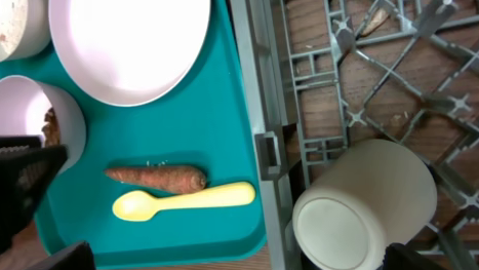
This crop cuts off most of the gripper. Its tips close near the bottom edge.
Q: How far does the carrot stick sit from the gripper fingertips? Reply in plain English.
A: approx 227 mm
Q: Hey, is the white cup at 366,205 within 50 mm of your fingertips right now?
A: No
